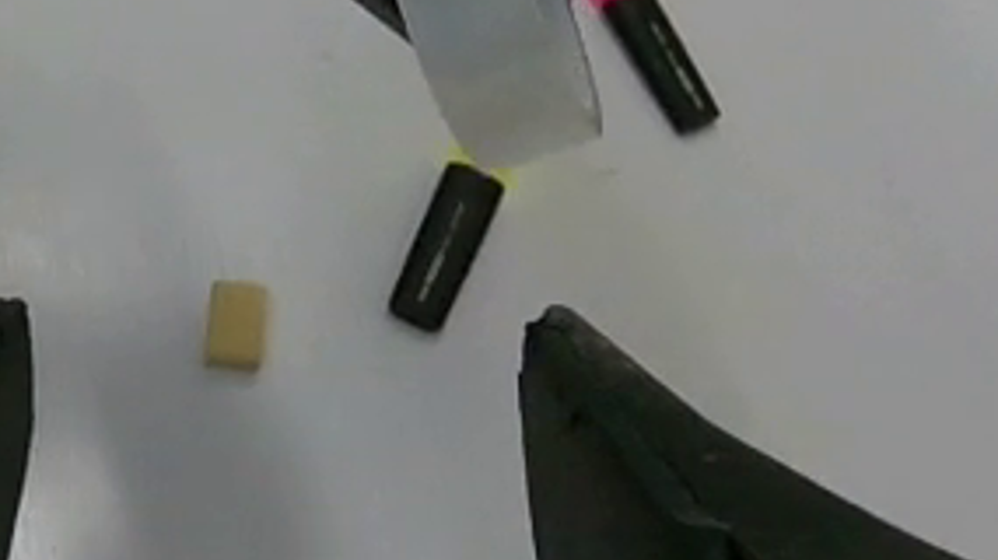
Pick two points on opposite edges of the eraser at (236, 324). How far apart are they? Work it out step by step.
True span ≈ 3.5 cm
Edge pixels: (236, 281), (236, 369)
Span in the image = 369 - 281 = 88 px
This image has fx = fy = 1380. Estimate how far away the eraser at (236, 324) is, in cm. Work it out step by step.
Depth = focal length × true span / span in the image = 1380 × 3.5 / 88 = 54.9 cm
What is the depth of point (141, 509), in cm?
50.5
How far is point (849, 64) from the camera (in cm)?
67.9
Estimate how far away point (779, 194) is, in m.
0.63
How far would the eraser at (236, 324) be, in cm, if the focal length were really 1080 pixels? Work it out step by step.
Depth = focal length × true span / span in the image = 1080 × 3.5 / 88 = 43.0 cm
